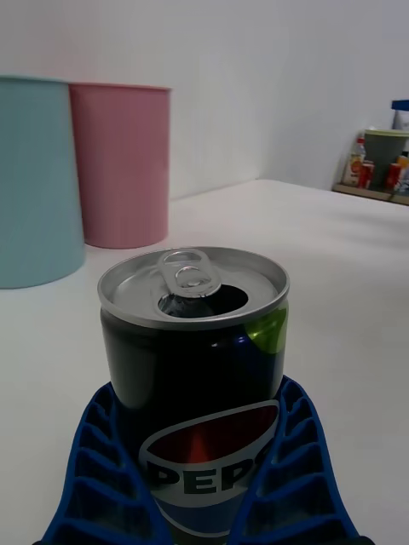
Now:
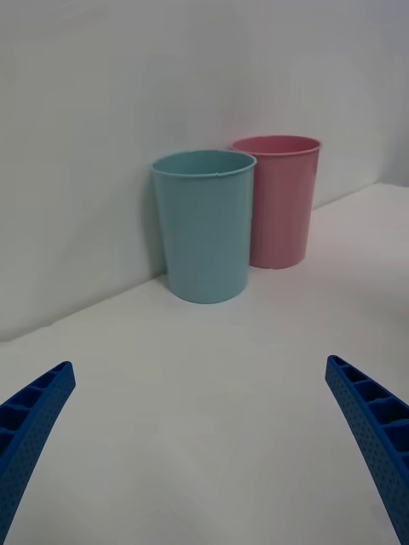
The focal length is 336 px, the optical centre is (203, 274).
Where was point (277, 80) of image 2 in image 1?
[123, 21]
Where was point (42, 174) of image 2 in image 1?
out of view
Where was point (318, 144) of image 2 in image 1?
[169, 92]
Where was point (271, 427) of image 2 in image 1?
[33, 466]
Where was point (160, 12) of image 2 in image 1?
out of view
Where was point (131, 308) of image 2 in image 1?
out of view
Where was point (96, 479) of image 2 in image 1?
out of view
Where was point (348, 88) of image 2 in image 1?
[216, 62]
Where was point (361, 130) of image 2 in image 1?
[236, 116]
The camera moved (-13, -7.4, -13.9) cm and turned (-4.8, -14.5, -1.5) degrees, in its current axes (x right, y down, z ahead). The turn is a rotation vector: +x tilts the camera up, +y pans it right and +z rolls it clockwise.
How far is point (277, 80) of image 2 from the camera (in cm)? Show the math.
Match in image 1: (123, 21)
Lens distortion: small
With the camera's turn undone = (123, 21) rotated by (4.8, 14.5, 1.5) degrees = (214, -20)
Parallax in y = -20 - 80 = -100 px
Pixels from centre = -20 - 274 = -294 px
Depth = (focal length * move down - pixels from centre * move ahead) / parallax = (336 * (-7.4) - (-294) * (-13.9)) / (-100) = (-2486.4 - 4086.6) / (-100) = -6573 / (-100) = 65.7 cm
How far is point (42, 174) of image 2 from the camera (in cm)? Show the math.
Match in image 1: out of view, so can't triangulate
Estimated depth ≈ 47.0 cm
